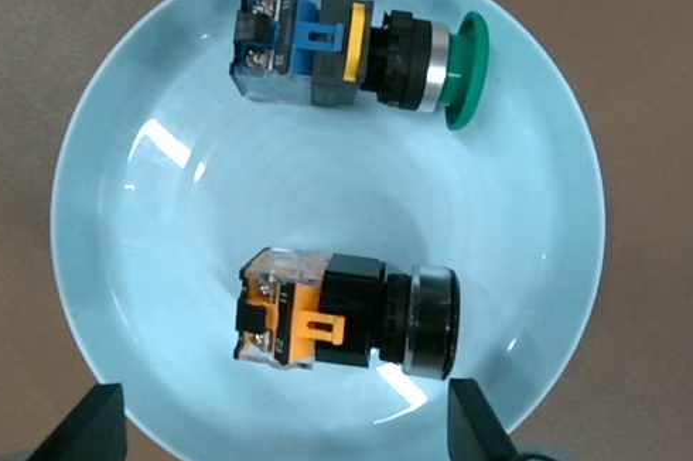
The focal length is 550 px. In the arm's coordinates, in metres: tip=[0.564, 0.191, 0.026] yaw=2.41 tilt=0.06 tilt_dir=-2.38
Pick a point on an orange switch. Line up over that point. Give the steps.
Orange switch: at (341, 316)
Going straight down, the gripper lands at: (295, 352)
Gap right in the picture ~ 0.015 m
Gap up in the picture ~ 0.023 m
Picture right, in the arm's axes = (cos(yaw), sin(yaw)) = (cos(2.41), sin(2.41)) = (-0.744, 0.668)
Picture up, in the arm's axes = (-sin(yaw), cos(yaw)) = (-0.668, -0.744)
Move = gap right * picture right + gap up * picture up = 0.015 * (-0.744, 0.668) + 0.023 * (-0.668, -0.744) = (-0.027, -0.007) m
Goal = tip + move = (0.564, 0.191) + (-0.027, -0.007) = (0.537, 0.184) m
Distance to move = sqrt((-0.027)**2 + (-0.007)**2) = 0.028 m
Already lined up (within 0.02 m)? 0.028 >= 0.02, so no
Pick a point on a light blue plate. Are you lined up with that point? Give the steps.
Light blue plate: at (163, 265)
Going straight down, the gripper lands at: (295, 352)
Gap right in the picture ~ -0.048 m
Gap up in the picture ~ 0.034 m
Picture right, in the arm's axes = (cos(yaw), sin(yaw)) = (cos(2.41), sin(2.41)) = (-0.744, 0.668)
Picture up, in the arm's axes = (-sin(yaw), cos(yaw)) = (-0.668, -0.744)
Move = gap right * picture right + gap up * picture up = -0.048 * (-0.744, 0.668) + 0.034 * (-0.668, -0.744) = (0.013, -0.057) m
Goal = tip + move = (0.564, 0.191) + (0.013, -0.057) = (0.577, 0.134) m
Distance to move = sqrt(0.013**2 + (-0.057)**2) = 0.058 m
Lined up (within 0.02 m)? 0.058 >= 0.02, so no
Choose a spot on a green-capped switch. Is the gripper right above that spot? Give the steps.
Green-capped switch: at (355, 64)
Going straight down, the gripper lands at: (295, 352)
Gap right in the picture ~ 0.021 m
Gap up in the picture ~ 0.098 m
Picture right, in the arm's axes = (cos(yaw), sin(yaw)) = (cos(2.41), sin(2.41)) = (-0.744, 0.668)
Picture up, in the arm's axes = (-sin(yaw), cos(yaw)) = (-0.668, -0.744)
Move = gap right * picture right + gap up * picture up = 0.021 * (-0.744, 0.668) + 0.098 * (-0.668, -0.744) = (-0.081, -0.059) m
Goal = tip + move = (0.564, 0.191) + (-0.081, -0.059) = (0.483, 0.132) m
Distance to move = sqrt((-0.081)**2 + (-0.059)**2) = 0.100 m
Lined up (within 0.02 m)? 0.100 >= 0.02, so no
